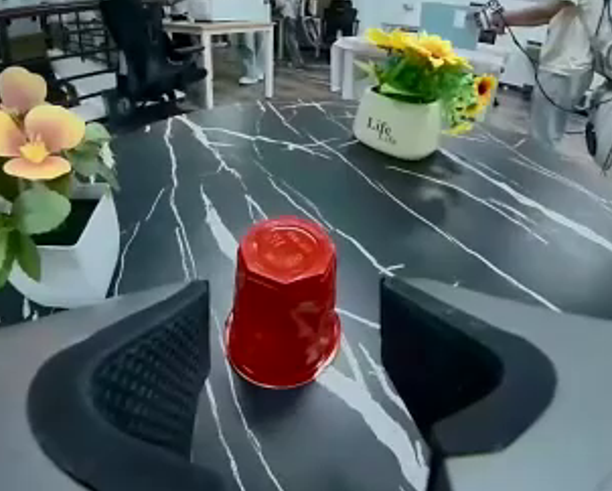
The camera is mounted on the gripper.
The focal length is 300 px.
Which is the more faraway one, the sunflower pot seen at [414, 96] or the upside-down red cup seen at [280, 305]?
The sunflower pot is more distant.

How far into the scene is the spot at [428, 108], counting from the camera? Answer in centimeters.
Around 35.6 centimeters.

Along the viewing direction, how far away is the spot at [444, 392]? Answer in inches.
It's about 2.9 inches away.

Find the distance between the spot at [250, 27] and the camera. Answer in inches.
Approximately 85.1 inches.

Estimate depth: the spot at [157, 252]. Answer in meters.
It's about 0.252 meters away.

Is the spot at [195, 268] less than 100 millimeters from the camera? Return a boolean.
false

